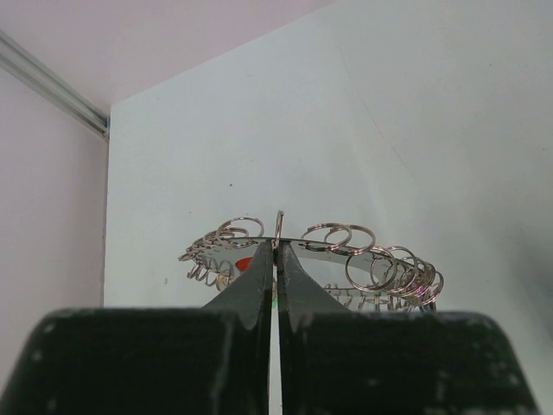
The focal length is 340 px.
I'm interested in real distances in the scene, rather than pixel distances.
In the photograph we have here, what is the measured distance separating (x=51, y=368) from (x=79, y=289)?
56.2 cm

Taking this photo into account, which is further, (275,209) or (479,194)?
(275,209)

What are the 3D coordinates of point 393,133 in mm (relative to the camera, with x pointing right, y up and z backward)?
(145, 97, -428)

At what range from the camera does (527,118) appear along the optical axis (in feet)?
1.239

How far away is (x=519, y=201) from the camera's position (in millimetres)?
347

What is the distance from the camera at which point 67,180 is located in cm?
55.2

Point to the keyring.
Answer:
(363, 246)

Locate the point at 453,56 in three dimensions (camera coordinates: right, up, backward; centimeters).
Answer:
(22.8, 20.2, -43.9)

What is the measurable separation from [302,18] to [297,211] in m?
0.348

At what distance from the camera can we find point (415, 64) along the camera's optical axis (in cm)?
45.5

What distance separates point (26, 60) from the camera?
0.529 meters

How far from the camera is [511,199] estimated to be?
1.151 feet

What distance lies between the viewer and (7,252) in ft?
1.394

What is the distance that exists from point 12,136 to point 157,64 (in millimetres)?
251

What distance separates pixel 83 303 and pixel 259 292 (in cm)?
51.6

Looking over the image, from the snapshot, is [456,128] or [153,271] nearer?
[456,128]

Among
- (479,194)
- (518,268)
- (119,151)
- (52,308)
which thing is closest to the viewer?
(518,268)

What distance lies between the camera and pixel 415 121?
0.424 meters
